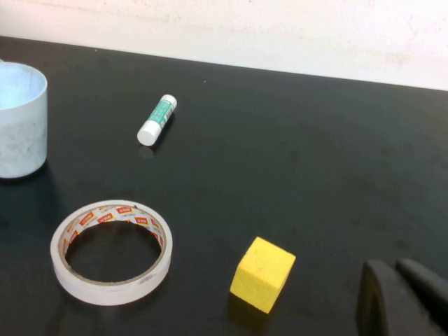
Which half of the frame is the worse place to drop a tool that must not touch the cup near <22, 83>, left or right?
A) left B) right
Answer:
A
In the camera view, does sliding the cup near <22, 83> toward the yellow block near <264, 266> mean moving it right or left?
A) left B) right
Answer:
B
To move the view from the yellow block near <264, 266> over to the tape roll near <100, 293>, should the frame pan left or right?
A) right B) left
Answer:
B
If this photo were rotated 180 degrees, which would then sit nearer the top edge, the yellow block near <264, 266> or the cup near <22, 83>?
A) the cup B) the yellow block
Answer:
B
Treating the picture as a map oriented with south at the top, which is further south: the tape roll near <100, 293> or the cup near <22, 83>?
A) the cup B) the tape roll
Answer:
A
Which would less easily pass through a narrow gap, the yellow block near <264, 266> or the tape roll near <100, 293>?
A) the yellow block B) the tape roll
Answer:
B
